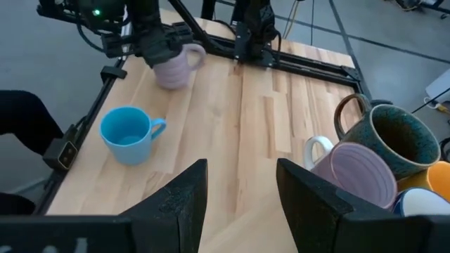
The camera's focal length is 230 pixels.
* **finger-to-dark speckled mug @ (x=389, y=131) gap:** 35 cm
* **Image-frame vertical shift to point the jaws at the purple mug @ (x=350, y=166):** Down
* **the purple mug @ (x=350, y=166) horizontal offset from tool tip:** 17 cm right
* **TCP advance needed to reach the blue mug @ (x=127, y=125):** 34 cm
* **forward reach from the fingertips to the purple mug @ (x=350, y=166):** 18 cm
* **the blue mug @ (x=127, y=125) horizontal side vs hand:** Left
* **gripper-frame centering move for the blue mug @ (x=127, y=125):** 21 cm left / 10 cm down
